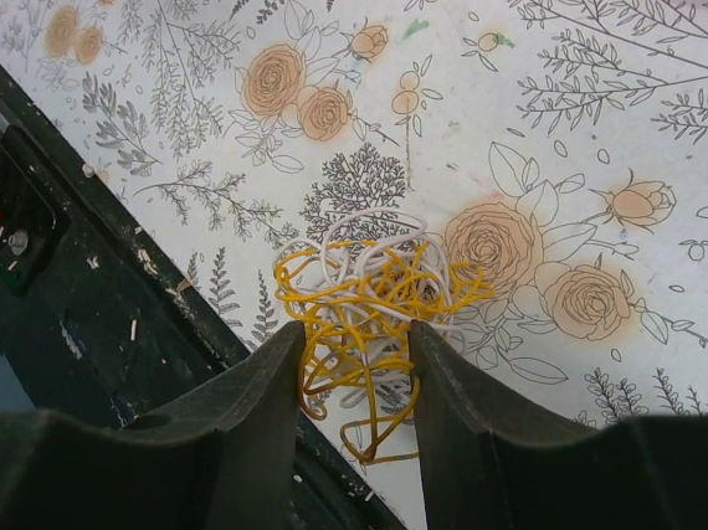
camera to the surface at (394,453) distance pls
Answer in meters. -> 0.200 metres
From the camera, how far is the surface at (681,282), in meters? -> 0.161 metres
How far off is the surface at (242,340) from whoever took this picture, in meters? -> 0.245 metres
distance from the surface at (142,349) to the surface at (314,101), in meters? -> 0.172 metres
